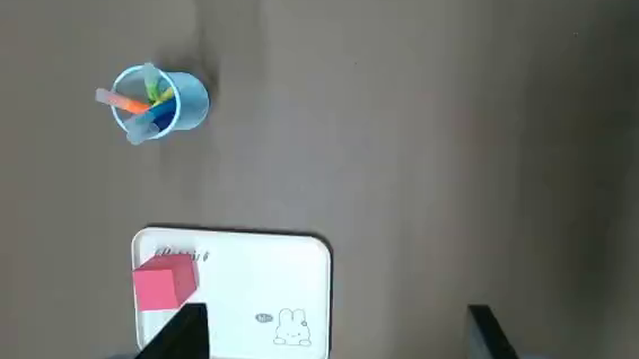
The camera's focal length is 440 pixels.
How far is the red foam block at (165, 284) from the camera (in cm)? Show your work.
Real span ~ 7.6 cm
Opposite edges: (161, 257), (169, 308)
Span in the image = sqrt((169 - 161)**2 + (308 - 257)**2) = 52 px
Depth = focal length * real span / span in the image = 440 * 7.6 / 52 = 64.3 cm
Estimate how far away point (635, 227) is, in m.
0.621
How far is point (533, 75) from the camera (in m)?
0.593
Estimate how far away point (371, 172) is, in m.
0.630
